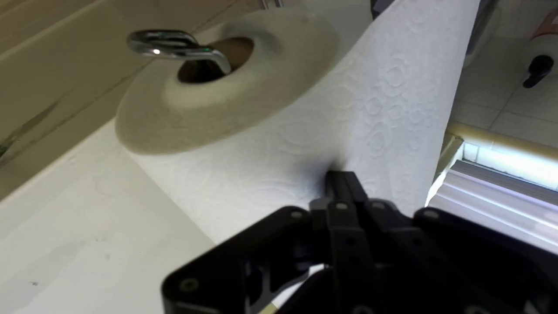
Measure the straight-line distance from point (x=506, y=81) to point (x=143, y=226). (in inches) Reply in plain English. As the crow flies, point (x=506, y=81) to point (x=143, y=226) is 23.4 inches.
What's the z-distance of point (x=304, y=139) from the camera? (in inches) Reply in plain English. Seen from the camera, point (x=304, y=139) lies at a depth of 5.9 inches.
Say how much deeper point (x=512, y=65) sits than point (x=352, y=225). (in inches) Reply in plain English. Along the optical axis, point (x=512, y=65) is offset behind point (x=352, y=225) by 17.5 inches.
